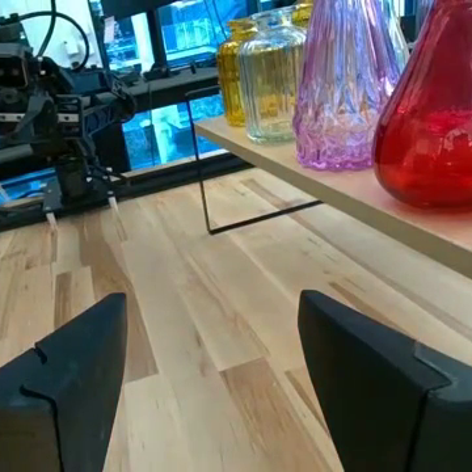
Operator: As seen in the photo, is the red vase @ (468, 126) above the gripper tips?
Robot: Yes.
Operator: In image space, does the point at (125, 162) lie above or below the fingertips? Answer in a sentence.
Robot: The point at (125, 162) appears above the fingertips in the picture.
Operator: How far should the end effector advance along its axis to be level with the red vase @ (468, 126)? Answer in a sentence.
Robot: In the gripper's forward direction, the gap from the tips to the red vase @ (468, 126) measures 7.6 cm.
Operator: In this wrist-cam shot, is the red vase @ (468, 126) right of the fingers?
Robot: yes
